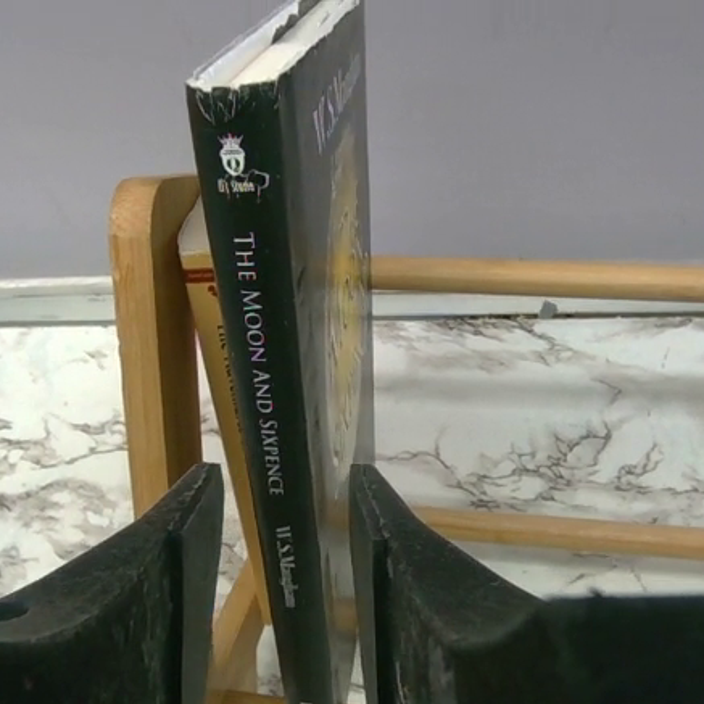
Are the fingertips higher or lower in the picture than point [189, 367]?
lower
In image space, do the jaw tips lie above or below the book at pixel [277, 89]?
below
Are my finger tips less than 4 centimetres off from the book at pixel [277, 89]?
no
